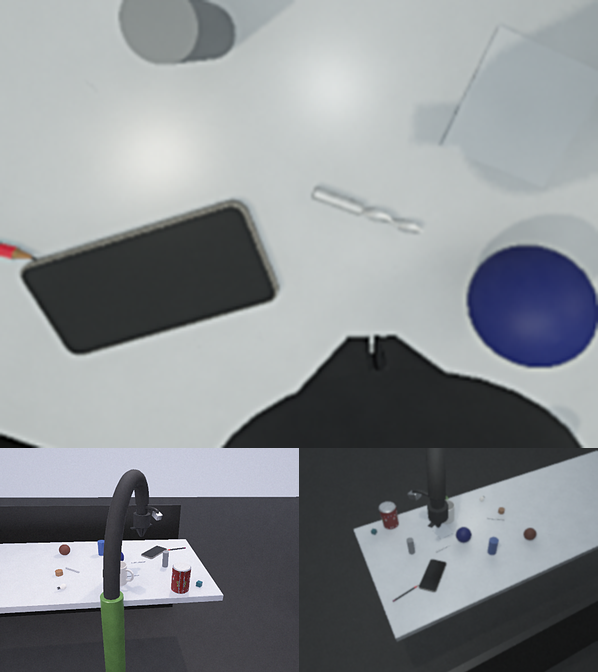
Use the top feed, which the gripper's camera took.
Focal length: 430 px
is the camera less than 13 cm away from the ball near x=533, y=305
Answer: no
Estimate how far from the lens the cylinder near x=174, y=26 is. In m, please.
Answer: 0.160 m
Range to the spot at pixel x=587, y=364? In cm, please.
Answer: 30.1 cm
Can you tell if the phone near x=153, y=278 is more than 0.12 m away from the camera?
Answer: yes
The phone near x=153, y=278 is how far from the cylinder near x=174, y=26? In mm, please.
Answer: 168 mm
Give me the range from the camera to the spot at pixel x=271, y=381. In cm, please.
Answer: 31.9 cm
